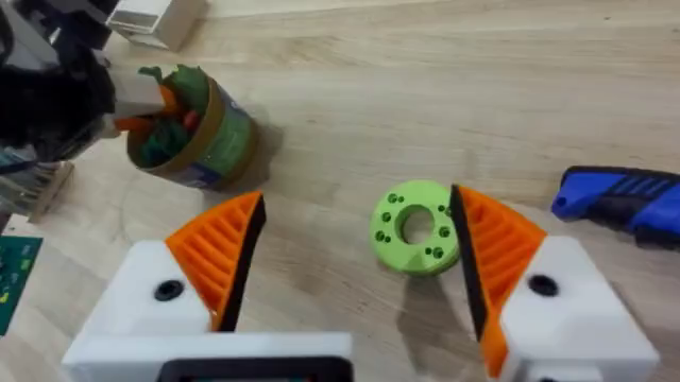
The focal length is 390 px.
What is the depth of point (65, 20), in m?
2.23
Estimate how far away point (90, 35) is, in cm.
225.7
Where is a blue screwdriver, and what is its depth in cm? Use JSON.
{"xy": [623, 196], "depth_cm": 27.0}
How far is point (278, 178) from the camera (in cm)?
48.0
